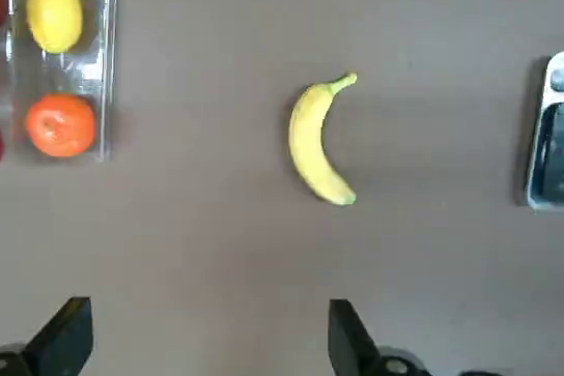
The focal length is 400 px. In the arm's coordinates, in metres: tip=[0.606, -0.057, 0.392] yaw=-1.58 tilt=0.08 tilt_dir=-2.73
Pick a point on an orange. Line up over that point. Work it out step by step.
Orange: pixel (60, 122)
Spot straight below the gripper: (223, 153)
Error right in the picture ≈ -0.179 m
Error up in the picture ≈ 0.050 m
Picture right, in the arm's axes = (cos(yaw), sin(yaw)) = (cos(-1.58), sin(-1.58)) = (-0.009, -1.000)
Picture up, in the arm's axes = (-sin(yaw), cos(yaw)) = (1.000, -0.009)
Move = error right × picture right + error up × picture up = -0.179 × (-0.009, -1.000) + 0.050 × (1.000, -0.009) = (0.052, 0.179) m
New position = tip + move = (0.606, -0.057) + (0.052, 0.179) = (0.658, 0.122) m
Length of the move = √(0.052² + 0.179²) = 0.186 m
Lined up to begin with (within 0.02 m)? 0.186 ≥ 0.02, so no
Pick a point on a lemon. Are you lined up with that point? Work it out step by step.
Lemon: pixel (53, 0)
Spot straight below the gripper: (223, 153)
Error right in the picture ≈ -0.174 m
Error up in the picture ≈ 0.177 m
Picture right, in the arm's axes = (cos(yaw), sin(yaw)) = (cos(-1.58), sin(-1.58)) = (-0.009, -1.000)
Picture up, in the arm's axes = (-sin(yaw), cos(yaw)) = (1.000, -0.009)
Move = error right × picture right + error up × picture up = -0.174 × (-0.009, -1.000) + 0.177 × (1.000, -0.009) = (0.179, 0.172) m
New position = tip + move = (0.606, -0.057) + (0.179, 0.172) = (0.785, 0.115) m
Length of the move = √(0.179² + 0.172²) = 0.248 m
Lined up (within 0.02 m)? 0.248 ≥ 0.02, so no
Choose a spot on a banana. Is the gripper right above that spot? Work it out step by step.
Banana: pixel (330, 186)
Spot straight below the gripper: (223, 153)
Error right in the picture ≈ 0.141 m
Error up in the picture ≈ -0.043 m
Picture right, in the arm's axes = (cos(yaw), sin(yaw)) = (cos(-1.58), sin(-1.58)) = (-0.009, -1.000)
Picture up, in the arm's axes = (-sin(yaw), cos(yaw)) = (1.000, -0.009)
Move = error right × picture right + error up × picture up = 0.141 × (-0.009, -1.000) + (-0.043) × (1.000, -0.009) = (-0.044, -0.141) m
New position = tip + move = (0.606, -0.057) + (-0.044, -0.141) = (0.562, -0.198) m
Length of the move = √((-0.044)² + (-0.141)²) = 0.148 m
Lined up (within 0.02 m)? 0.148 ≥ 0.02, so no
